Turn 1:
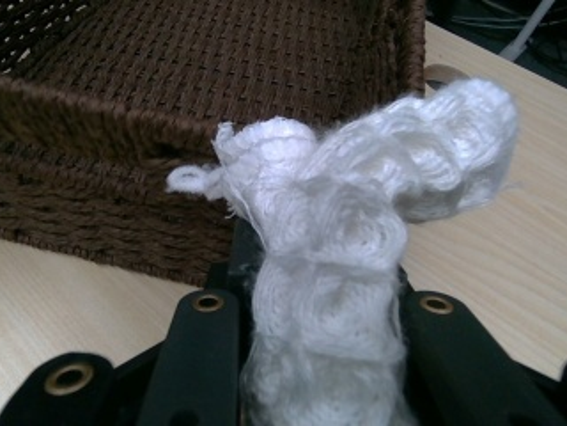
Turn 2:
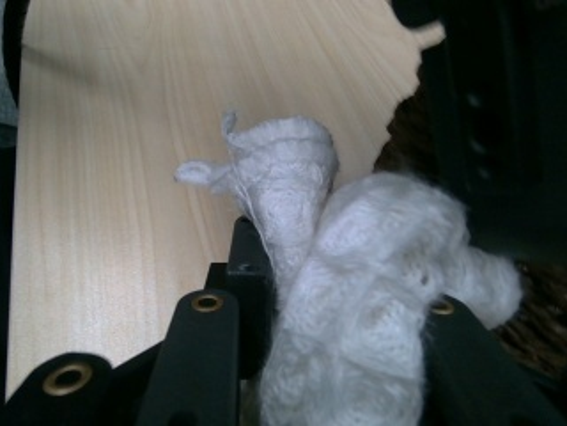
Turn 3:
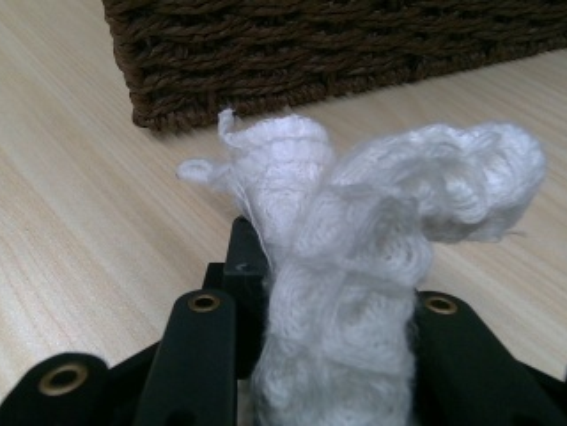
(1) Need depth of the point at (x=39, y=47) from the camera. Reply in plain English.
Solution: 7.5 in from the camera.
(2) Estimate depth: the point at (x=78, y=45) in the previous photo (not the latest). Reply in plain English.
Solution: I'd say 9.2 in.
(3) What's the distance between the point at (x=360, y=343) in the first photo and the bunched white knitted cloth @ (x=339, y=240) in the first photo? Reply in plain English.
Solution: Just about 0.7 in.
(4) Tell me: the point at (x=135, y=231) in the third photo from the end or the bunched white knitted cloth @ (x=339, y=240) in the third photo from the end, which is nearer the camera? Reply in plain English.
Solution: The bunched white knitted cloth @ (x=339, y=240) in the third photo from the end is nearer.
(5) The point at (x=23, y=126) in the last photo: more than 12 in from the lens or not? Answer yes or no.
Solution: no
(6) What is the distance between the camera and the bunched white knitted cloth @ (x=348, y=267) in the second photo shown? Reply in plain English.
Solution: Close to 2.7 in.
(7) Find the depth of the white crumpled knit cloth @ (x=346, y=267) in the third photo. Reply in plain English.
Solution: The depth is 2.7 in.
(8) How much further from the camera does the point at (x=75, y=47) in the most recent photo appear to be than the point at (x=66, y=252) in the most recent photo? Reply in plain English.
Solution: Just about 2.1 in.
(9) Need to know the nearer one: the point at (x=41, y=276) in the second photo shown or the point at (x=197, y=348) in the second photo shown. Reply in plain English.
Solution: The point at (x=197, y=348) in the second photo shown, by the look of it.
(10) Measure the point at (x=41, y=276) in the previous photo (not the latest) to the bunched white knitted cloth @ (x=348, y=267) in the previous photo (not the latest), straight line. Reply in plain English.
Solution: I get 5.8 in.
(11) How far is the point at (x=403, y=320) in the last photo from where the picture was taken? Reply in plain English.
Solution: 2.7 in.
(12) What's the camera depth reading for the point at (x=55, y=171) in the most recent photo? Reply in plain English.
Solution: Close to 6.2 in.
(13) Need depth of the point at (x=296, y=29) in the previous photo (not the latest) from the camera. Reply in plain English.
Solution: It's about 10.9 in away.
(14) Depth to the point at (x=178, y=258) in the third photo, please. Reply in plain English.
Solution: Close to 5.6 in.
